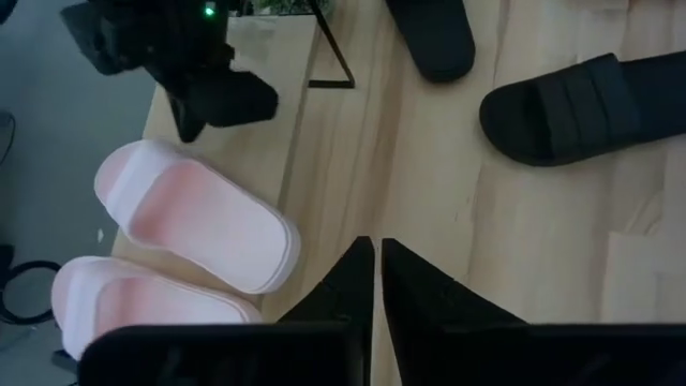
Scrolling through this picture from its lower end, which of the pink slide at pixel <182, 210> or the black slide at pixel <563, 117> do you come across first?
The pink slide.
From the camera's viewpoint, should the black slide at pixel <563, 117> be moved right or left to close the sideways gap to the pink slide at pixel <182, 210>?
Left.
